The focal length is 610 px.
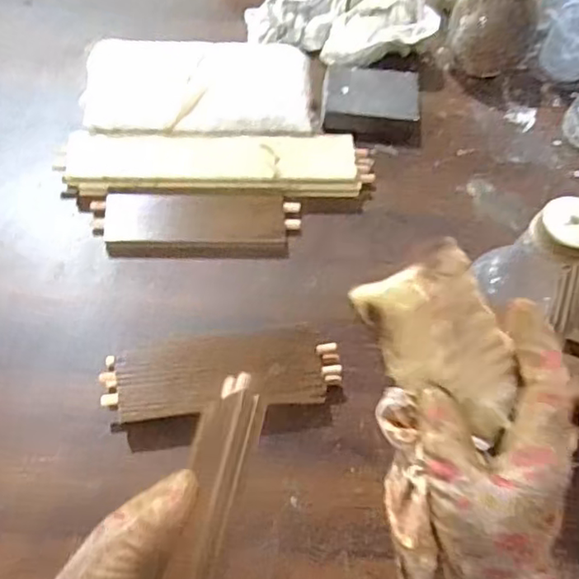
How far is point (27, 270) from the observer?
56.0cm

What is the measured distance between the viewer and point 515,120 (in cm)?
72.8

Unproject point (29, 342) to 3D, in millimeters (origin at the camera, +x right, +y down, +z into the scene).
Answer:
(-236, 48, 523)

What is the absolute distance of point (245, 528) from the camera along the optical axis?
477 millimetres

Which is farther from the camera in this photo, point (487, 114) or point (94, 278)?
point (487, 114)

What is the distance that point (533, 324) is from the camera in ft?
1.049

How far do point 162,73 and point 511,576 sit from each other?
52.9cm

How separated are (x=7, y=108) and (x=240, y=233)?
0.296 m

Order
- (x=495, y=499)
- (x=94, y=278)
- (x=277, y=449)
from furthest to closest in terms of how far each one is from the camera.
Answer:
1. (x=94, y=278)
2. (x=277, y=449)
3. (x=495, y=499)

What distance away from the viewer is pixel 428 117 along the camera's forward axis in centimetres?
71.1

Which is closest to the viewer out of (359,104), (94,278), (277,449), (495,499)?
(495,499)

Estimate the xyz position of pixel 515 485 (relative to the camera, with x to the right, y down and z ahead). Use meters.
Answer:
(0.107, 0.095, 0.299)

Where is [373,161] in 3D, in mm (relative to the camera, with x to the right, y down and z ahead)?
(82, -129, 656)

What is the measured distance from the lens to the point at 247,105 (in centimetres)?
62.5

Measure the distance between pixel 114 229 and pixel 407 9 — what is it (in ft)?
1.328

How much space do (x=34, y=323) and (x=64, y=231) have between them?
10.2 centimetres

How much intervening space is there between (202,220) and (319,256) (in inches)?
4.69

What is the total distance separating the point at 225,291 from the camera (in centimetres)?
57.3

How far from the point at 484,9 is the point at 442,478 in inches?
22.06

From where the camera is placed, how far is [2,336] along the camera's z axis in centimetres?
52.4

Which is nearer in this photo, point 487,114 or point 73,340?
point 73,340

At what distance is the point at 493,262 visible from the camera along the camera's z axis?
0.469 meters

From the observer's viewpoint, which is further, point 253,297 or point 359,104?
point 359,104
